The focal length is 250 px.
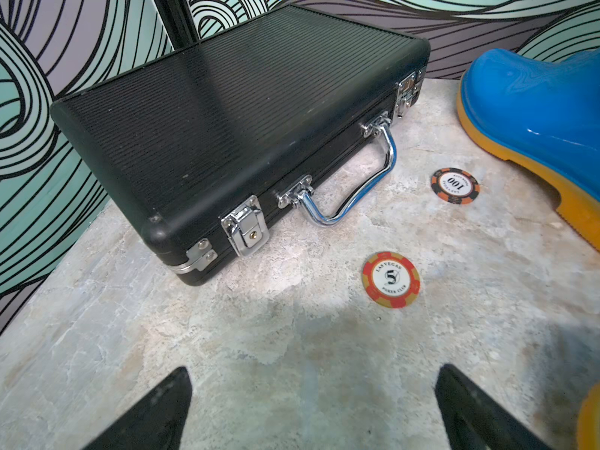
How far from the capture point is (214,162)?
0.17m

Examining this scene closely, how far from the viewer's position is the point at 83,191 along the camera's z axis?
11.01 inches

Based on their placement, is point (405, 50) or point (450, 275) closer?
point (450, 275)

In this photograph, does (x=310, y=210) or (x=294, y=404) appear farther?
(x=310, y=210)

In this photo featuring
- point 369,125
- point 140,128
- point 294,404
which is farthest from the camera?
point 369,125

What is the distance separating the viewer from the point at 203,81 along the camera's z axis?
0.756ft

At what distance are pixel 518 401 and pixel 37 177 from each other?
39.7 centimetres

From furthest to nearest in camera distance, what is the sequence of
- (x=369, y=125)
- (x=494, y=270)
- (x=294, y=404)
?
1. (x=369, y=125)
2. (x=494, y=270)
3. (x=294, y=404)

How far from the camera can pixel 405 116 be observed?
0.947 feet

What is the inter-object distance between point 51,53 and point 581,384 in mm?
460

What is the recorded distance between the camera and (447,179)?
22.8 cm

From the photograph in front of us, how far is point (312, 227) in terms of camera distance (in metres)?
0.21

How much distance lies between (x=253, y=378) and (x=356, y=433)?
0.213 feet

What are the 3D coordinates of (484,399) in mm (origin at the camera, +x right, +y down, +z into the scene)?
(53, 47, 69)

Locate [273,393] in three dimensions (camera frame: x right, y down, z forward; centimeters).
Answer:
(-1.5, 9.3, 14.8)

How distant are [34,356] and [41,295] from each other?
45 millimetres

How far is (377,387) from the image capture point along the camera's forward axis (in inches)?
5.65

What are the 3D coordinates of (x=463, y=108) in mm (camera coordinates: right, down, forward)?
(174, -115, 261)

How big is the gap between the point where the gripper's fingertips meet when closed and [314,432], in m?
0.07

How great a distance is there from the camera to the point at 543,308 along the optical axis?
6.24 inches

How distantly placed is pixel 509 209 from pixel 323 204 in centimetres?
15.7

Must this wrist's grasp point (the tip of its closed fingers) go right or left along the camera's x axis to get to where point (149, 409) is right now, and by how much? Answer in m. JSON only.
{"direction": "left", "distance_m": 0.048}

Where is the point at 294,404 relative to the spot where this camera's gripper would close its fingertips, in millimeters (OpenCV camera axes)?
(-8, 44, 49)

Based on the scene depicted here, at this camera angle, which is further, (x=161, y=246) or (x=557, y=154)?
(x=557, y=154)

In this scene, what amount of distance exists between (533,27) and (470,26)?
72 mm

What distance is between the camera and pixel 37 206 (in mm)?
245

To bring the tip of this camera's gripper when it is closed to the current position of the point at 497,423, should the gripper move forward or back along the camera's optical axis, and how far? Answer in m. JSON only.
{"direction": "back", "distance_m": 0.033}
